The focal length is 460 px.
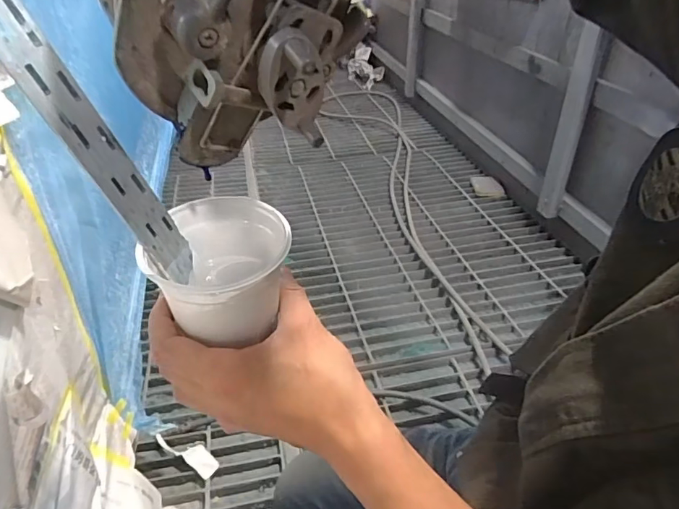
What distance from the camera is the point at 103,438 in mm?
657

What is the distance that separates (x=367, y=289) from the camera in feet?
4.172

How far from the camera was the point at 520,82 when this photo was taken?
1486mm

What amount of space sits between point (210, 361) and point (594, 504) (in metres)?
0.228

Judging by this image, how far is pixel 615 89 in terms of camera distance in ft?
3.654

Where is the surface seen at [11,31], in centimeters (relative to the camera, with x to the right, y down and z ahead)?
(-14.9, -10.1, 21.0)

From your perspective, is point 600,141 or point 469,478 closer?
point 469,478

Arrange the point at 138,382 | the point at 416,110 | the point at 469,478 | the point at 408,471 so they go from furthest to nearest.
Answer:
the point at 416,110, the point at 138,382, the point at 469,478, the point at 408,471

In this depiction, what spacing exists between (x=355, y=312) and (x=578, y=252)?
0.714 metres

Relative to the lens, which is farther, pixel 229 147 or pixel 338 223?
pixel 338 223

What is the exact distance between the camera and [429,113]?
7.214 feet

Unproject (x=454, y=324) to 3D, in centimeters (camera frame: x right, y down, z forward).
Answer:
(28.2, 17.3, 113.5)

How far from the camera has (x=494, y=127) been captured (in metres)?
1.650

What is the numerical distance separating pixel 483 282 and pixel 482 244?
191 mm

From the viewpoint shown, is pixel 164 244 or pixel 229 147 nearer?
pixel 229 147

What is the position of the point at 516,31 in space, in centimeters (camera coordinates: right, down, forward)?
(57.6, -72.5, 150.3)

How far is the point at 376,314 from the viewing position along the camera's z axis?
1.184m

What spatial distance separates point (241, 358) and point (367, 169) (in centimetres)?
165.2

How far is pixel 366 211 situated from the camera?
1585mm

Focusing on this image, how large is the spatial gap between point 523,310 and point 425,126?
1248mm

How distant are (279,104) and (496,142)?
1595mm

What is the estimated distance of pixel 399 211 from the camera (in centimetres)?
160.1

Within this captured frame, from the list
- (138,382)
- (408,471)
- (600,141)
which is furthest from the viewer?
(600,141)
